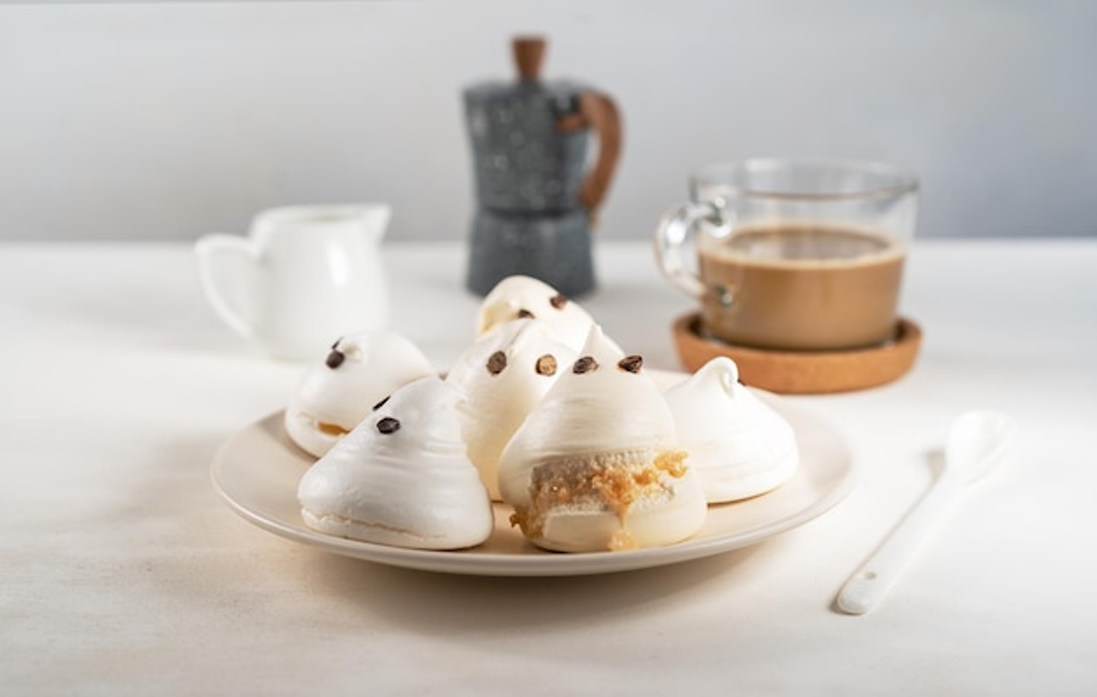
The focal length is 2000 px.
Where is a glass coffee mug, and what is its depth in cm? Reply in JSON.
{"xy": [792, 251], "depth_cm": 84.3}
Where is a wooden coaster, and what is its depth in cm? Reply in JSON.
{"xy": [803, 363], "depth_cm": 83.0}
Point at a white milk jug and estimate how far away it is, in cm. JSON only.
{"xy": [300, 277], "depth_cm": 89.4}
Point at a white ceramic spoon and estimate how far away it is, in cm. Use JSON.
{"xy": [954, 477], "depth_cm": 71.7}
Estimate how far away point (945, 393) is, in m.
0.834
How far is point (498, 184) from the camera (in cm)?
101.1
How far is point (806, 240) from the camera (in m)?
0.841
